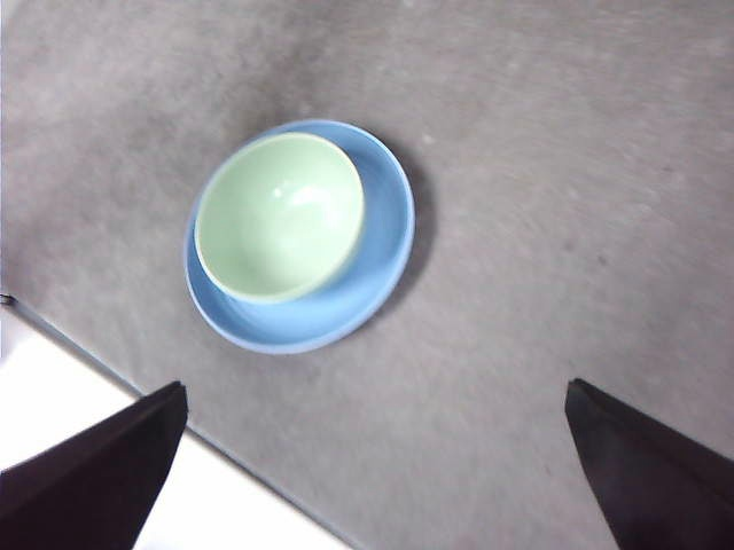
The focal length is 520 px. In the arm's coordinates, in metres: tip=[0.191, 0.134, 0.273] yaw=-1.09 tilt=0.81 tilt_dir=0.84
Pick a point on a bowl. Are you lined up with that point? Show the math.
Bowl: at (278, 217)
Spot straight below the gripper: (506, 449)
Error right in the image ≈ -0.169 m
Error up in the image ≈ 0.185 m
Image right, in the arm's axes = (cos(yaw), sin(yaw)) = (cos(-1.09), sin(-1.09)) = (0.462, -0.887)
Image up, in the arm's axes = (-sin(yaw), cos(yaw)) = (0.887, 0.462)
Move = error right * image right + error up * image up = -0.169 * (0.462, -0.887) + 0.185 * (0.887, 0.462) = (0.086, 0.235) m
Target = tip + move = (0.191, 0.134) + (0.086, 0.235) = (0.277, 0.369) m
Distance to move = sqrt(0.086^2 + 0.235^2) = 0.250 m
Lined up (within 0.02 m)? 0.250 >= 0.02, so no
